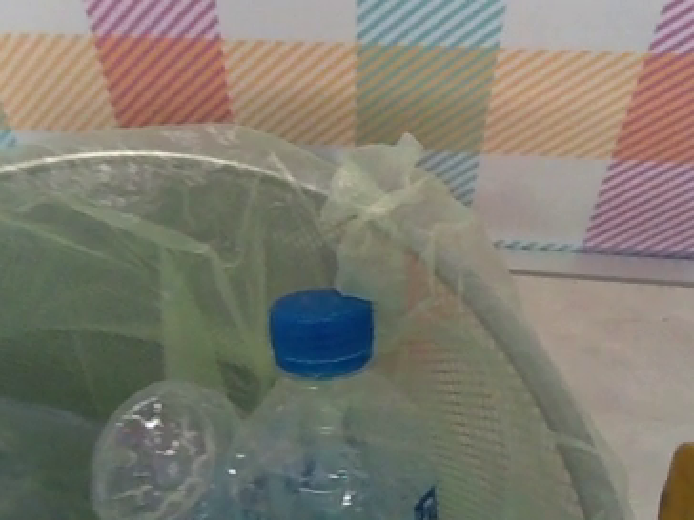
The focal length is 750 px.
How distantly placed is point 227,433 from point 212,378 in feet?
0.310

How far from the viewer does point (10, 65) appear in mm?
498

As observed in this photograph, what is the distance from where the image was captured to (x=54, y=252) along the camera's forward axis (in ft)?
0.840

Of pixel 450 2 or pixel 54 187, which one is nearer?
pixel 54 187

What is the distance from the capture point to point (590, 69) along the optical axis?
47.0cm

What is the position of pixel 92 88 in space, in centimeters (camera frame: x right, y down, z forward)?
(-18.0, -12.1, 51.0)

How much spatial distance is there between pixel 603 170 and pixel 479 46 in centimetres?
13.8

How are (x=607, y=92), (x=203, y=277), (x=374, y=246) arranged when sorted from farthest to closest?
(x=607, y=92) > (x=203, y=277) > (x=374, y=246)

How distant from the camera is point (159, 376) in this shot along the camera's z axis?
0.330 meters

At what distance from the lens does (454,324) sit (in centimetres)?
20.8

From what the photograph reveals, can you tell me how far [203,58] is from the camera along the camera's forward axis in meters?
0.483

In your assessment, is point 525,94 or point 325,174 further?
point 525,94

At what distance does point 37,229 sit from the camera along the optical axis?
24.5 centimetres

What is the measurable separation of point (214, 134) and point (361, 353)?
83 millimetres

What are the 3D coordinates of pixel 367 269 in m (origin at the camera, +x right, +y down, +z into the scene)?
(0.005, 0.003, 0.221)

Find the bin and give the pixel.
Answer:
(58, 178)

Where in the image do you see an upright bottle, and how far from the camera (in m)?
(325, 492), 0.228 m

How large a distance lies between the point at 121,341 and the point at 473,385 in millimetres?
163

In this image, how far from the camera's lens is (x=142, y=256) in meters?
0.262
